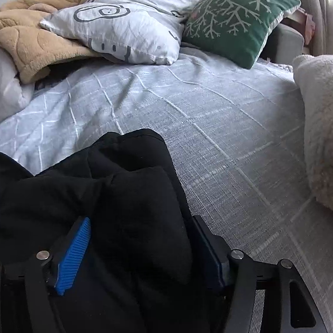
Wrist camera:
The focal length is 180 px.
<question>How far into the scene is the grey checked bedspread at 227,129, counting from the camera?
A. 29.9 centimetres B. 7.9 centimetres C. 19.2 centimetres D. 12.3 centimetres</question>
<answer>C</answer>
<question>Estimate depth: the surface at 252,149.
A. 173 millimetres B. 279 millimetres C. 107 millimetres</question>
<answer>A</answer>
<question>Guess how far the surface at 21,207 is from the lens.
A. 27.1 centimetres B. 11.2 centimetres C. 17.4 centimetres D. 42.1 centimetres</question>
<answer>B</answer>
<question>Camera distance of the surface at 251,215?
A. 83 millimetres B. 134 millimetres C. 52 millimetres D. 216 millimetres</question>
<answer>B</answer>
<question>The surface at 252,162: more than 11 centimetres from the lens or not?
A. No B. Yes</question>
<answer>B</answer>
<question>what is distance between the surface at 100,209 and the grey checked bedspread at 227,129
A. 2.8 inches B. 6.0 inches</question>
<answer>B</answer>
